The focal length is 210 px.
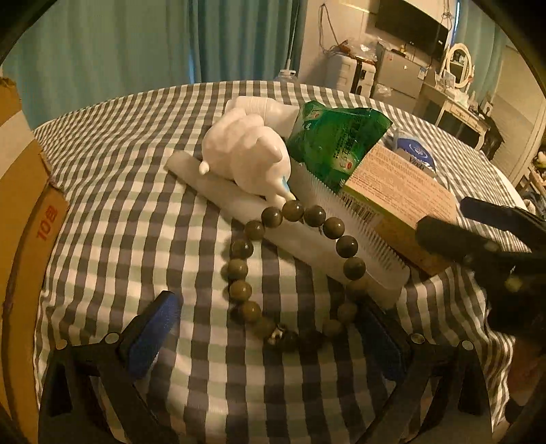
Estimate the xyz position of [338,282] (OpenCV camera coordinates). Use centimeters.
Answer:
(4.5, 3.1, 12.1)

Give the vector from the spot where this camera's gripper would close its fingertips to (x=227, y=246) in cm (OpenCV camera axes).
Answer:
(-2.5, -2.6, 0.5)

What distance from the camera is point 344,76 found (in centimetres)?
102.7

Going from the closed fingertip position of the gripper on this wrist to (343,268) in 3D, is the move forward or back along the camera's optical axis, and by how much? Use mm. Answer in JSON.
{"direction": "back", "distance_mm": 22}

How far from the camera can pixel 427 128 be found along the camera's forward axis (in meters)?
0.265

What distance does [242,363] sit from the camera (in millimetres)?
96

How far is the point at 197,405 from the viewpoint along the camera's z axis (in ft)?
0.247

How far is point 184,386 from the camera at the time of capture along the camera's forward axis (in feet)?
0.265

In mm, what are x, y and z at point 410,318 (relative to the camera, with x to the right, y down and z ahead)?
(102, 61, 112)

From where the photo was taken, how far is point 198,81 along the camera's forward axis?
1411 mm

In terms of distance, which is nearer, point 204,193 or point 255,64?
point 204,193

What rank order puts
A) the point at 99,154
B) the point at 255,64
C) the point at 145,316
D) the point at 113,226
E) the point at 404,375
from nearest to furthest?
the point at 404,375 < the point at 145,316 < the point at 113,226 < the point at 99,154 < the point at 255,64

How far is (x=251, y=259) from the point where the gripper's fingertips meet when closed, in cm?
1.9

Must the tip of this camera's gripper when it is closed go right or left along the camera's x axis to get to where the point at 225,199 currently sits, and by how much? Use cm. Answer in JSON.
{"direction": "left", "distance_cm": 2.9}

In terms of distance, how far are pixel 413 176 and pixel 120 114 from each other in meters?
0.387

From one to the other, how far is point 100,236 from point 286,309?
0.149m

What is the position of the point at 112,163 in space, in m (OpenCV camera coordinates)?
(-0.164, -0.074, 0.172)

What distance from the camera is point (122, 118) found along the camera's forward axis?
0.224 meters

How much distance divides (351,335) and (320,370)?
2.8 centimetres

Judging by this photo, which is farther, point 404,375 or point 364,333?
point 364,333

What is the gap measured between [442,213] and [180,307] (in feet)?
0.662

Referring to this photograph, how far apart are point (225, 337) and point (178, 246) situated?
6.7cm

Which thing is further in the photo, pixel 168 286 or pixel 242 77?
pixel 242 77

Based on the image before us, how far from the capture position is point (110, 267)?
11.7 centimetres

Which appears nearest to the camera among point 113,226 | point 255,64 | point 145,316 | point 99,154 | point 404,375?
point 404,375

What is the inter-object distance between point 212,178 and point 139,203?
2.54 inches

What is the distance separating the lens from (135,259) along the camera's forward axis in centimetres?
12.3
